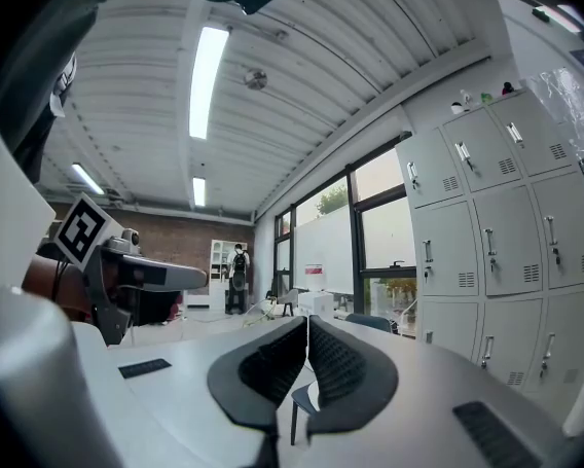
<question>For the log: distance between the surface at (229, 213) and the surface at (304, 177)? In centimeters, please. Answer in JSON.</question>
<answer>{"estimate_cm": 300.5}</answer>
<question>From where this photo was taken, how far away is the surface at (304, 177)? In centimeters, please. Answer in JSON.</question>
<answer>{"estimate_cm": 270.5}</answer>
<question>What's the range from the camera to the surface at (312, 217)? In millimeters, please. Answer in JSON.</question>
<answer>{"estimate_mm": 3001}</answer>
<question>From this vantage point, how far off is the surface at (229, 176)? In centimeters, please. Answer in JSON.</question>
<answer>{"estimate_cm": 304.0}</answer>
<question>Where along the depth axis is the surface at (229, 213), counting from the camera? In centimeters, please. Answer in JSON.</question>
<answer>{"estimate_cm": 474.8}</answer>
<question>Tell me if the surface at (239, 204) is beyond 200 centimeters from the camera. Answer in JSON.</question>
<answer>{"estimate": true}</answer>
